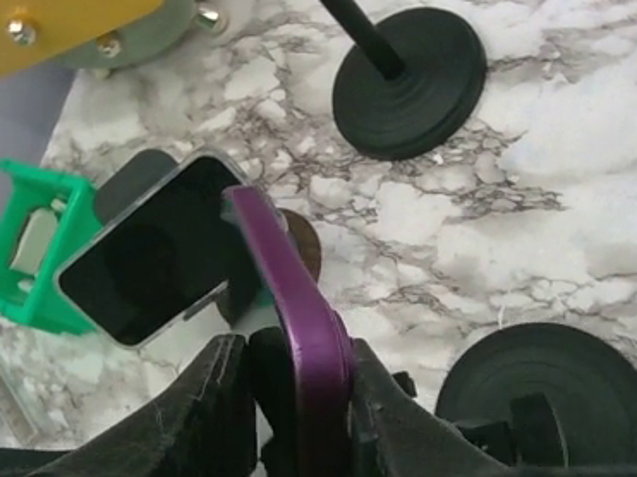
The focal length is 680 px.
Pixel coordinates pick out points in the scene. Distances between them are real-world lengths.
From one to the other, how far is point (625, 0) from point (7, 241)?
1.810 feet

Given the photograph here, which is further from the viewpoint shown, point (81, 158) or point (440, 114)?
point (81, 158)

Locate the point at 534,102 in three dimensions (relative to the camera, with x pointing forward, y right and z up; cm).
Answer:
(41.7, 13.3, 8.4)

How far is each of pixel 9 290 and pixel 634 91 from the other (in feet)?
1.77

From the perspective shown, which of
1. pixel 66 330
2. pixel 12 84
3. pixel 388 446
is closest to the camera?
pixel 388 446

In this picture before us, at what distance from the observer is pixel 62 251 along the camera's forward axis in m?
0.51

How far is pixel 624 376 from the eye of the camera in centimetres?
32.8

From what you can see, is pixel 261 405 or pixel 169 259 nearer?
pixel 261 405

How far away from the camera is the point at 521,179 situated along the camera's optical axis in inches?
15.93

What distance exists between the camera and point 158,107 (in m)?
0.63

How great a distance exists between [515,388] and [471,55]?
0.21m

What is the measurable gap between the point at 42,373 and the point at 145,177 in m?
0.29

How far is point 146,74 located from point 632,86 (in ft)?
1.47

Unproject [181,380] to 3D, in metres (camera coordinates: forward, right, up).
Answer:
(0.115, -0.024, -0.024)

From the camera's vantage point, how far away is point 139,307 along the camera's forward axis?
43.6 centimetres

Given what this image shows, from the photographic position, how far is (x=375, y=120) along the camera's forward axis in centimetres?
45.8

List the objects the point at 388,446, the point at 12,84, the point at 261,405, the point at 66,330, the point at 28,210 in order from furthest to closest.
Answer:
the point at 12,84 > the point at 28,210 > the point at 66,330 > the point at 261,405 > the point at 388,446

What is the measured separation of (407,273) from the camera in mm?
426

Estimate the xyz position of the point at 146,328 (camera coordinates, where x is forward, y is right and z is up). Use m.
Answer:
(0.443, -0.113, -0.060)

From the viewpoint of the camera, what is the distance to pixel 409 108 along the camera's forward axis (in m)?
0.44

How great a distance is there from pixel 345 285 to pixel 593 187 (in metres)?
0.16

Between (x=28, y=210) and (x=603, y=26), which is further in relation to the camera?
(x=28, y=210)

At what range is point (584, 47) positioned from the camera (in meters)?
0.41
